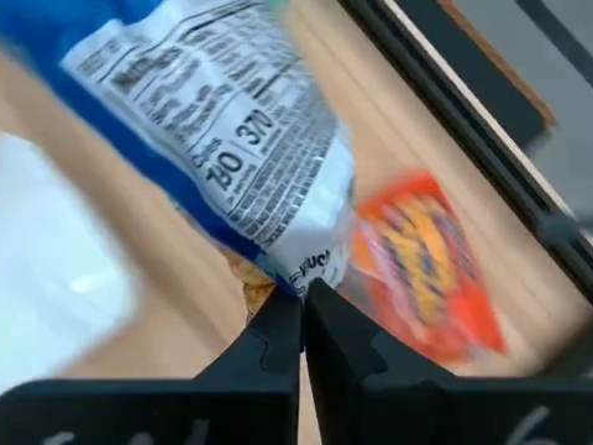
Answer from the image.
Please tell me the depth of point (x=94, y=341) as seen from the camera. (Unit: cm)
I'd estimate 29.0 cm.
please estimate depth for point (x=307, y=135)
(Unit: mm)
97 mm.
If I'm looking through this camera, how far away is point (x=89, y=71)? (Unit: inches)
Approximately 2.8 in.
